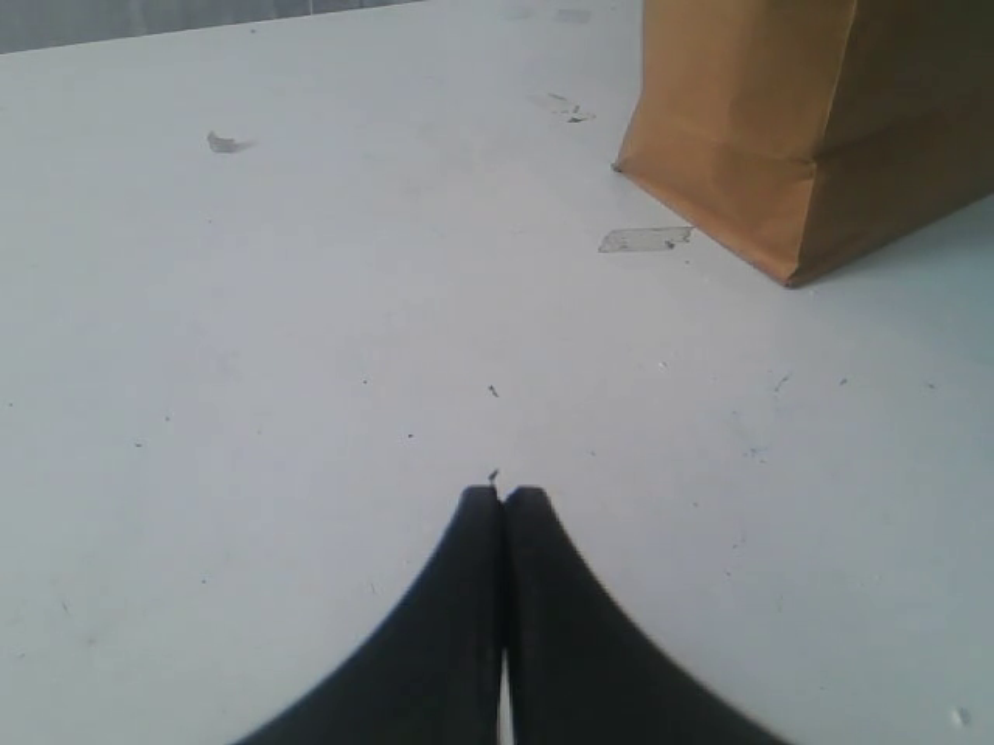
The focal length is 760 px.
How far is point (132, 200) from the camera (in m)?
0.439
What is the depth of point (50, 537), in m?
0.265
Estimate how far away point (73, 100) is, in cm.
55.0
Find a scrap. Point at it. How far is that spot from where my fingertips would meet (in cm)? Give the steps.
Where the fingertips would meet: pixel (506, 542), depth ≈ 12.0 cm
Scrap: pixel (645, 239), depth ≈ 40.0 cm
Forward = object depth - fingertip depth = 40.0 - 12.0 = 28.0 cm
Right of the fingertips ≈ 7.7 cm
Down from the fingertips ≈ -8.4 cm
Distance = √(forward² + right² + down²) = √(28.0² + 7.7² + (-8.4)²) = 30.2 cm
